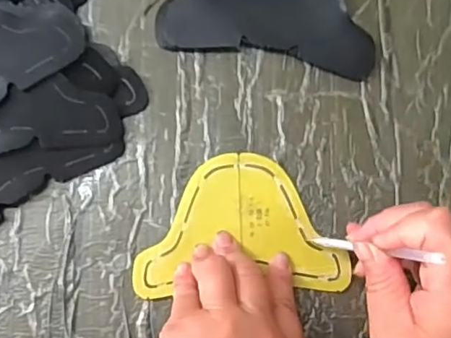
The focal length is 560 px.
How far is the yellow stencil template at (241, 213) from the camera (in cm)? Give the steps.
Edge pixels: (132, 267), (351, 259)
True size ~ 14.1 cm
Apparent size = sqrt((351 - 132)**2 + (267 - 259)**2) = 219 px
Distance = focal length * true size / apparent size = 560 * 14.1 / 219 = 36.1 cm
